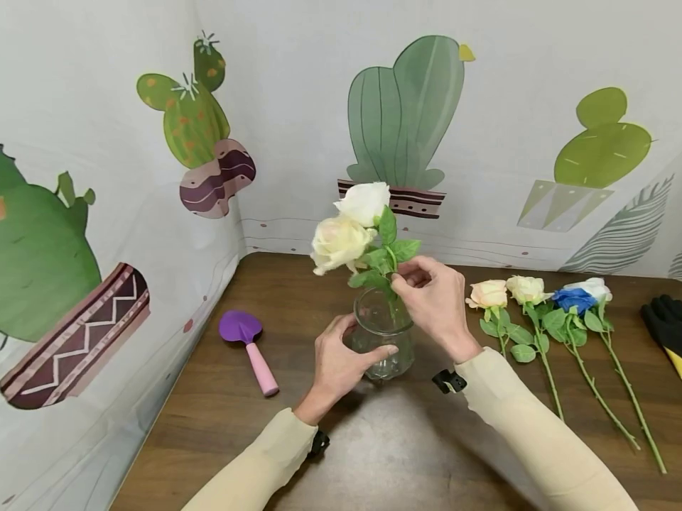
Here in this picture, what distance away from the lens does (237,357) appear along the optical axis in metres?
0.62

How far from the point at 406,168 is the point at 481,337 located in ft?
1.23

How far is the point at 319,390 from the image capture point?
44.8cm

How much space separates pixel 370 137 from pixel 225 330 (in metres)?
0.45

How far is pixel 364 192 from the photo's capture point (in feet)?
1.30

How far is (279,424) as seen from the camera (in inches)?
16.78

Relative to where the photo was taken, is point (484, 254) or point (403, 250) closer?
point (403, 250)

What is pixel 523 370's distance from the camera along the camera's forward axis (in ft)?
1.83

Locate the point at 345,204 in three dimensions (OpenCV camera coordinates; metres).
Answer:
(0.006, -0.068, 0.402)

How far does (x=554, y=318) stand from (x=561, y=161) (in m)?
0.32

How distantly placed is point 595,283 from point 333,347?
52.1 centimetres

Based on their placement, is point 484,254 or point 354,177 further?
point 484,254

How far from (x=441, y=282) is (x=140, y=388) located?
0.47 meters

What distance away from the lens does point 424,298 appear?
0.39 metres

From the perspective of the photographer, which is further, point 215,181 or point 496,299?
point 496,299

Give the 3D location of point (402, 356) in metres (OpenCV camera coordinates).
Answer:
(0.104, 0.188, 0.550)

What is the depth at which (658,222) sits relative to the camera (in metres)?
0.55

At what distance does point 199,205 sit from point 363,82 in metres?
0.32

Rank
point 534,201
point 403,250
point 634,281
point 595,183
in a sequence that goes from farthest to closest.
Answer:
point 634,281 → point 534,201 → point 595,183 → point 403,250

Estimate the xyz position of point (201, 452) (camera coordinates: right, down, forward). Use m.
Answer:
(-0.204, 0.322, 0.513)

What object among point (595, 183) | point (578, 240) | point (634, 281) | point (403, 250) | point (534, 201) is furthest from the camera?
point (634, 281)

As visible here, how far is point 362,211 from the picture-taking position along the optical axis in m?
0.40

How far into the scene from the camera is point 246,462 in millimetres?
417
